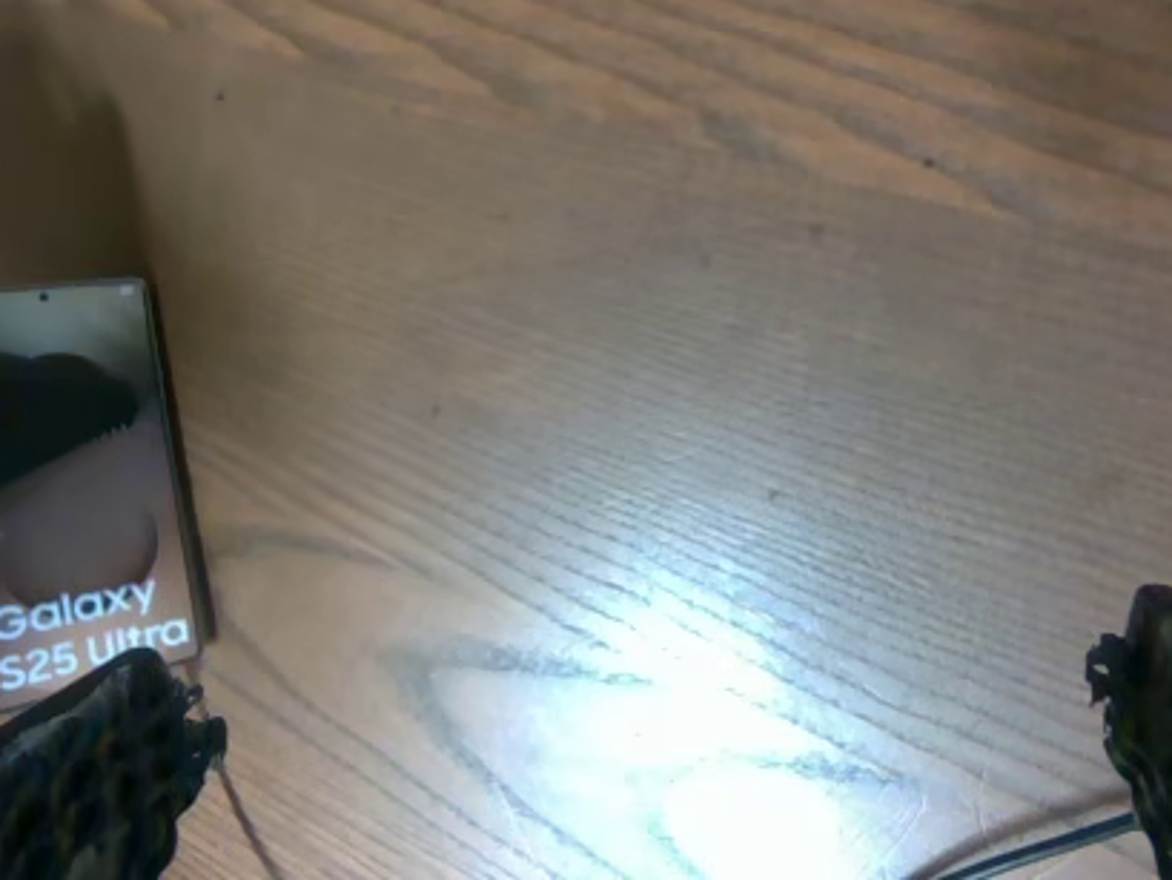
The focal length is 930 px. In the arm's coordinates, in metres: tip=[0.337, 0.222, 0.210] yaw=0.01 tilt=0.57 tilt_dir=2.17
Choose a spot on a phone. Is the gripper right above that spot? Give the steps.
Phone: at (81, 537)
Where the gripper would land: (846, 489)
Offset right in the image: about -0.295 m
Offset up in the image: about -0.027 m
Image right, in the arm's axes = (cos(yaw), sin(yaw)) = (cos(0.01), sin(0.01)) = (1.000, 0.010)
Image up, in the arm's axes = (-sin(yaw), cos(yaw)) = (-0.010, 1.000)
Move = offset right * image right + offset up * image up = -0.295 * (1.000, 0.010) + (-0.027) * (-0.010, 1.000) = (-0.295, -0.030) m
Target = tip + move = (0.337, 0.222) + (-0.295, -0.030) = (0.042, 0.192) m
Length of the move = sqrt((-0.295)^2 + (-0.030)^2) = 0.297 m
Lined up (within 0.02 m)? 0.297 >= 0.02, so no
